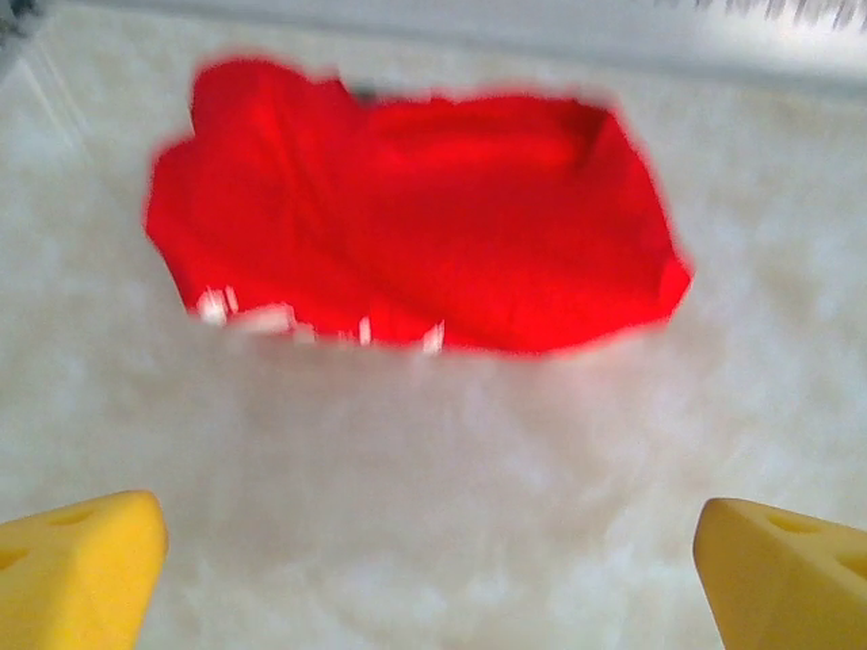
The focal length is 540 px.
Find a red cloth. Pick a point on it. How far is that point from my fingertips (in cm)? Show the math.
Where the fingertips would meet: at (429, 523), depth ≈ 9.4 cm
Red cloth: at (485, 222), depth ≈ 24.8 cm
Forward = object depth - fingertip depth = 24.8 - 9.4 = 15.4 cm
Right of the fingertips ≈ 2.8 cm
Down from the fingertips ≈ -8.4 cm
Total distance = √(forward² + right² + down²) = √(15.4² + 2.8² + (-8.4)²) = 17.8 cm
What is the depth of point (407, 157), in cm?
25.8
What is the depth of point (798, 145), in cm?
39.3
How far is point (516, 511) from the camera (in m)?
0.224
